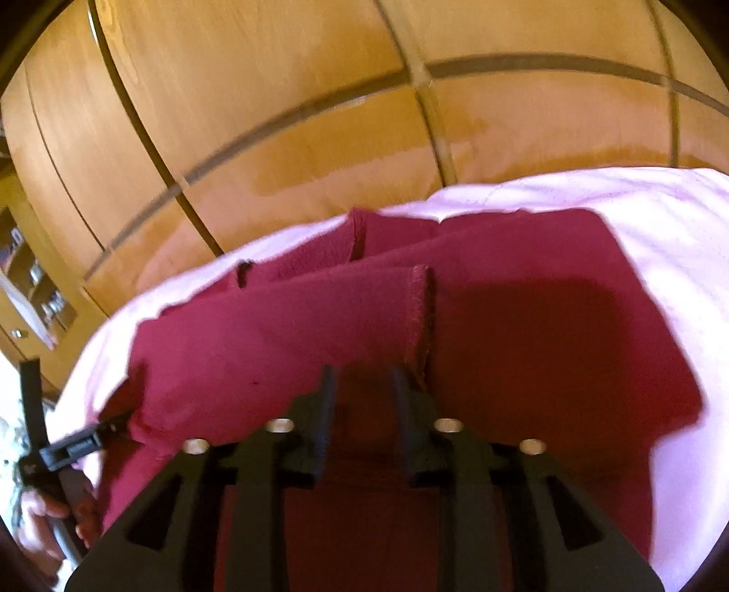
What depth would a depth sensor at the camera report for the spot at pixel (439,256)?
0.152 meters
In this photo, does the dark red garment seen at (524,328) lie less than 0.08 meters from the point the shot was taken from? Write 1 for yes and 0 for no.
0
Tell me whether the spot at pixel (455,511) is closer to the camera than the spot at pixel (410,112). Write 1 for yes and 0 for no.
1
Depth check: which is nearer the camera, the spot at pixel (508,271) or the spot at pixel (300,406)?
the spot at pixel (300,406)
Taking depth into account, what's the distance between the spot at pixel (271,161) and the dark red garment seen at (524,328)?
0.344 meters
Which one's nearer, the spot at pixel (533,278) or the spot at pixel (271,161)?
the spot at pixel (533,278)
